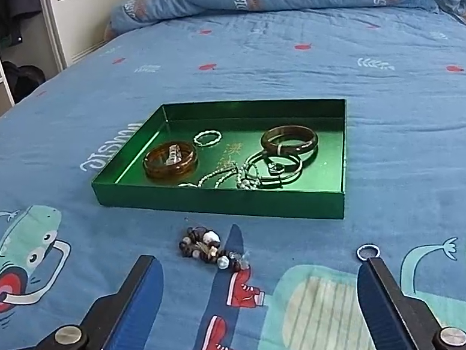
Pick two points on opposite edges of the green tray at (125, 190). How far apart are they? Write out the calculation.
Actual span ≈ 30.8 cm
Edges: (117, 151), (346, 159)
Span in pixels = √((346 - 117)² + (159 - 151)²) = 229 px
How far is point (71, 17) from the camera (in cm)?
156.5
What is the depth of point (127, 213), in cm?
42.1
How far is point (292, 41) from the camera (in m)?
0.984
